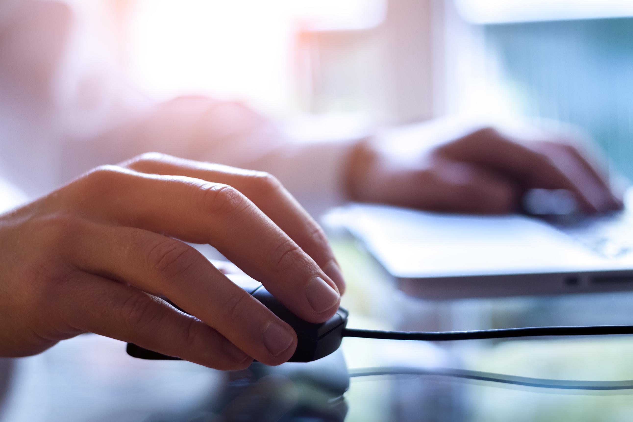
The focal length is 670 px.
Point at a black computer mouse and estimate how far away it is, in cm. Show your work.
Pixel: (305, 330)
Opposite edges: (128, 343), (345, 324)
Size in the image = sqrt((345 - 128)^2 + (343 - 324)^2) = 218 px
Physical size ≈ 9.8 cm
Distance from the camera = focal length * physical size / size in the image = 670 * 9.8 / 218 = 30.1 cm
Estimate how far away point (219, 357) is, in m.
0.295
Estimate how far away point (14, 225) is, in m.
0.343
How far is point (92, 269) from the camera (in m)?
0.320
